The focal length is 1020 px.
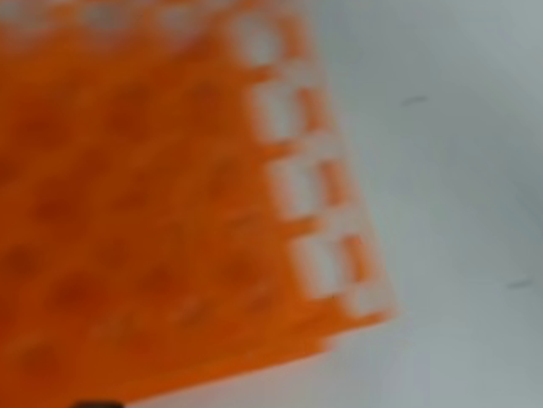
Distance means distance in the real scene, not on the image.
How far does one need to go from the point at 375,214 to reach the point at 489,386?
106 millimetres

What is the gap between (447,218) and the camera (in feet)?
1.797

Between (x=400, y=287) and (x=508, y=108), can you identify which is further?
(x=508, y=108)

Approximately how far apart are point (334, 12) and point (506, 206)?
0.484 feet

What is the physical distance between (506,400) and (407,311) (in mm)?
74

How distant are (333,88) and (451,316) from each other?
13.5 centimetres

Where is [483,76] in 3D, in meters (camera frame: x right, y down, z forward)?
(0.129, -0.078, 0.617)

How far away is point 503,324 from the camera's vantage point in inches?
21.23

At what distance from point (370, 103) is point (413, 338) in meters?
0.132

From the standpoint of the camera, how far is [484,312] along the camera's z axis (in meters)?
0.535

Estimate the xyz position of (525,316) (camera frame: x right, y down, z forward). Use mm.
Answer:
(139, 62, 552)

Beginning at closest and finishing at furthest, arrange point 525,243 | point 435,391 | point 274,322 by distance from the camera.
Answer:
point 274,322 → point 435,391 → point 525,243

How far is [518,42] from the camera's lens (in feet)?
2.143

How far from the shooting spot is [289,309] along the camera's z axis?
425 millimetres

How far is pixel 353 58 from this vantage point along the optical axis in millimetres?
558

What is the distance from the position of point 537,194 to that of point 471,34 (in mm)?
108

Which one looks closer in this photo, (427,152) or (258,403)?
(258,403)

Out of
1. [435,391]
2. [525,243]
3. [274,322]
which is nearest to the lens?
[274,322]

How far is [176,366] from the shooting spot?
1.258 ft

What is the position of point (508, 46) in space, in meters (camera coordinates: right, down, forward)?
(0.151, -0.101, 0.645)

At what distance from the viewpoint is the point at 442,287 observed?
0.525 metres

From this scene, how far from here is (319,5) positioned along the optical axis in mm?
559

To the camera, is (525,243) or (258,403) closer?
(258,403)
